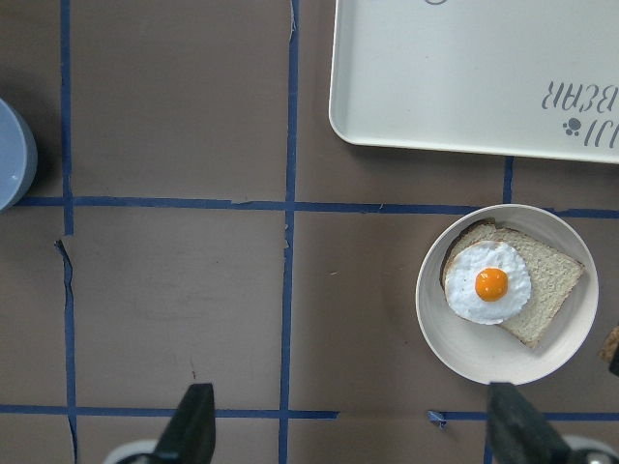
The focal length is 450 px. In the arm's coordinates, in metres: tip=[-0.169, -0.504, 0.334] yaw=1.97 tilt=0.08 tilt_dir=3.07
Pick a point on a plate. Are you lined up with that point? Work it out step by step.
Plate: at (436, 318)
Spot straight below the gripper: (315, 271)
Error right in the picture ~ 0.133 m
Error up in the picture ~ -0.054 m
Picture right, in the arm's axes = (cos(yaw), sin(yaw)) = (cos(1.97), sin(1.97)) = (-0.389, 0.921)
Picture up, in the arm's axes = (-sin(yaw), cos(yaw)) = (-0.921, -0.389)
Move = error right * picture right + error up * picture up = 0.133 * (-0.389, 0.921) + (-0.054) * (-0.921, -0.389) = (-0.002, 0.143) m
New position = tip + move = (-0.169, -0.504) + (-0.002, 0.143) = (-0.171, -0.361) m
Length of the move = sqrt((-0.002)**2 + 0.143**2) = 0.143 m
Lined up (within 0.02 m)? 0.143 >= 0.02, so no
